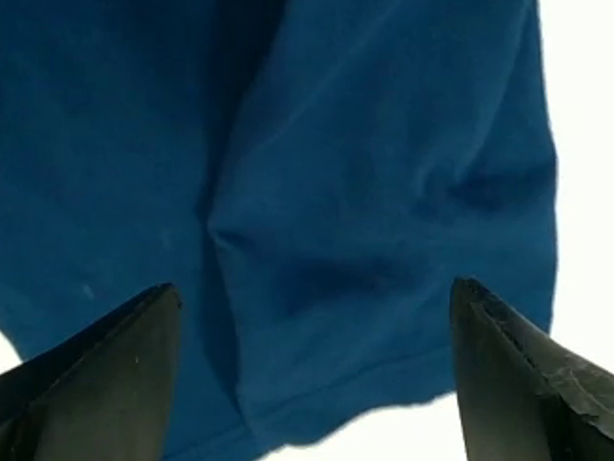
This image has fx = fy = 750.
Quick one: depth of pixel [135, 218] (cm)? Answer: 21.0 cm
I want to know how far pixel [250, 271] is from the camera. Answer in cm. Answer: 23.2 cm
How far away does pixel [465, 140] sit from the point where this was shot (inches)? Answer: 8.7 in
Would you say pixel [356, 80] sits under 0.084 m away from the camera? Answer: no
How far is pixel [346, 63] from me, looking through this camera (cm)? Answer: 19.1 cm
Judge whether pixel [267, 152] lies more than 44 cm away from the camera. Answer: no
